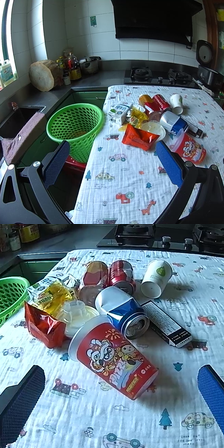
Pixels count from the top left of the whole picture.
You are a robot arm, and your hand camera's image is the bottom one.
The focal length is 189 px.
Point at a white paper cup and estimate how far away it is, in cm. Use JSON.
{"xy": [156, 278], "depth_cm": 42.0}
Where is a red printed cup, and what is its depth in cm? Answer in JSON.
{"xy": [117, 360], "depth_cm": 23.8}
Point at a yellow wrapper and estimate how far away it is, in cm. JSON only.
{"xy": [53, 297], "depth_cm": 37.5}
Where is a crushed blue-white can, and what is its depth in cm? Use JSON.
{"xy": [123, 309], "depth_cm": 33.3}
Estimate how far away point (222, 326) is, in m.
0.36
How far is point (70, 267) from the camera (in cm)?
62.7
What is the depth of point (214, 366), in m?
0.28
